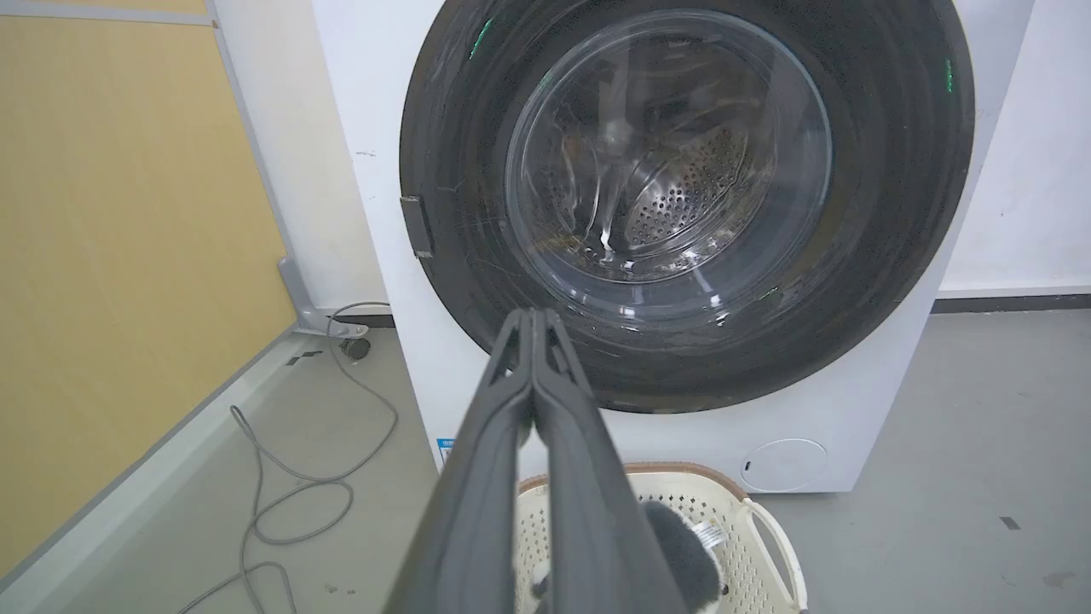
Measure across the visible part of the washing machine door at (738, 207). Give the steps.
Actual size ≈ 48.7 cm
Edge pixels: (403, 207), (955, 207)
Size in the image = 955 - 403 = 552 px
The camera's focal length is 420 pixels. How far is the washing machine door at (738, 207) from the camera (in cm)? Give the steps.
Depth = focal length × actual size / size in the image = 420 × 48.7 / 552 = 37.1 cm
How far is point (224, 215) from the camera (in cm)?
87.7
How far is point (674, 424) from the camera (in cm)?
54.7
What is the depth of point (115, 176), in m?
0.66
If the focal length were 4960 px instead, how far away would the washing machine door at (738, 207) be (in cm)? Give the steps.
Depth = focal length × actual size / size in the image = 4960 × 48.7 / 552 = 437.6 cm
